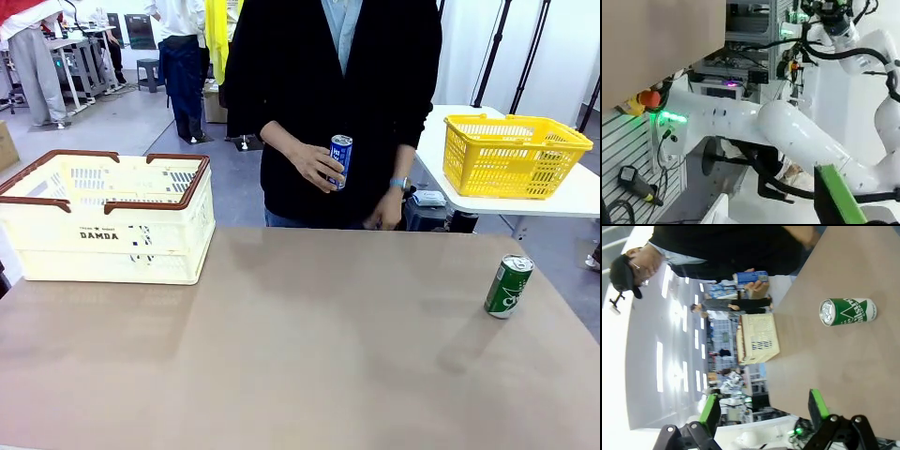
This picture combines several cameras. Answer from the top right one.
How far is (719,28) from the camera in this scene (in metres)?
1.109

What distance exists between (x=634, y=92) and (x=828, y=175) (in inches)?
25.03

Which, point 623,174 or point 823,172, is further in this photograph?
point 623,174

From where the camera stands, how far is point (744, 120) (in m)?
1.076

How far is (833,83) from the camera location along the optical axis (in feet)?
11.275

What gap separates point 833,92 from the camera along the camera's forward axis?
3475 millimetres

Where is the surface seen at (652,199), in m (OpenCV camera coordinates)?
(-0.296, 0.274, 1.128)

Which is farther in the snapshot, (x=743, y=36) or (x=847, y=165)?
(x=743, y=36)

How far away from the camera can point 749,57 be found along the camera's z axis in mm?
3092

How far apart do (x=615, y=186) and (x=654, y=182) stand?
220 mm

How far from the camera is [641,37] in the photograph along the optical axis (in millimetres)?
706

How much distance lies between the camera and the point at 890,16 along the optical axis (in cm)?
410.2

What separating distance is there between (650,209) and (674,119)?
0.972 ft

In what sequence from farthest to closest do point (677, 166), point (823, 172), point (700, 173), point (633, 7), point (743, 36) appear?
point (700, 173) → point (743, 36) → point (677, 166) → point (633, 7) → point (823, 172)

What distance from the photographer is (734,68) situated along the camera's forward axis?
3097 mm

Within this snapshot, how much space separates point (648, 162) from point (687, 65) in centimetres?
35.3

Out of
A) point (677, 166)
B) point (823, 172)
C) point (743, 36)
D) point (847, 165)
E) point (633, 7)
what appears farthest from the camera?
point (743, 36)

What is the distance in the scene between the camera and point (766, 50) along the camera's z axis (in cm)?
296.1

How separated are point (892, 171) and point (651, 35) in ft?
2.233

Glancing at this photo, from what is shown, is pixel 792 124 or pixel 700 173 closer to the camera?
pixel 792 124

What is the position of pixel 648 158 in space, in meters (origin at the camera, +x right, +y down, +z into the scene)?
(-0.299, 0.142, 1.105)

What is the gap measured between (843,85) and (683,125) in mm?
2525

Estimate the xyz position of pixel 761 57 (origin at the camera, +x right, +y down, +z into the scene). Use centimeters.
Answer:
(8.9, -43.2, 305.6)
